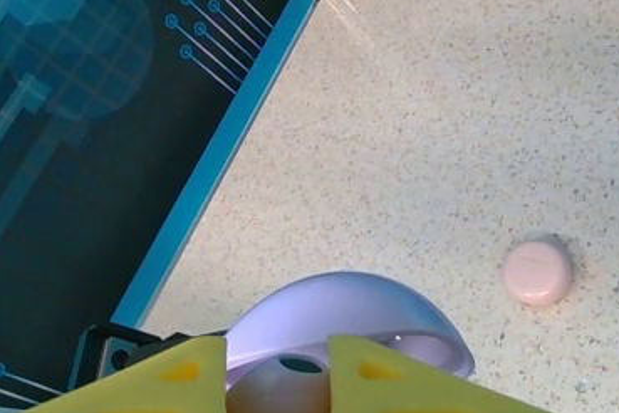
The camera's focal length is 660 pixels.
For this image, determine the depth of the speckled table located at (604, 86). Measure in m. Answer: 0.538 m
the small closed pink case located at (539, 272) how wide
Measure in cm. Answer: 4.9 cm
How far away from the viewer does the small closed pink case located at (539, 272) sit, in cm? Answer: 46.8 cm
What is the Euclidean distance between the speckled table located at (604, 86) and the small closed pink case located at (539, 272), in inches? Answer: 6.9 in
